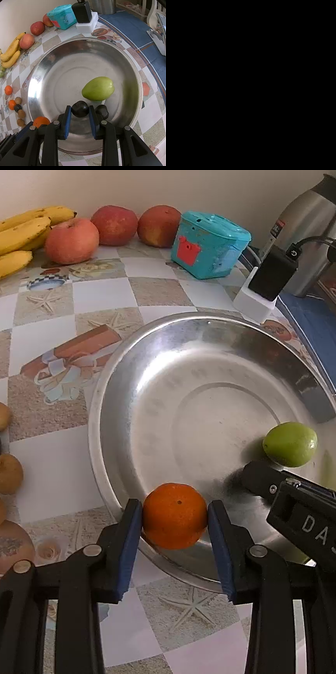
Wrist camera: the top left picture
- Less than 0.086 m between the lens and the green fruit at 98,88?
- no
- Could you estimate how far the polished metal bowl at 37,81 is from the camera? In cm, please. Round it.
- 17 cm
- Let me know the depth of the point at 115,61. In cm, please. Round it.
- 14 cm
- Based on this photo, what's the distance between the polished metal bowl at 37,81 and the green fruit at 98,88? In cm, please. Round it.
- 14 cm
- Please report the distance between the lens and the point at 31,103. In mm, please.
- 143 mm
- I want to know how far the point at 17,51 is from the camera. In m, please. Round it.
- 0.24 m
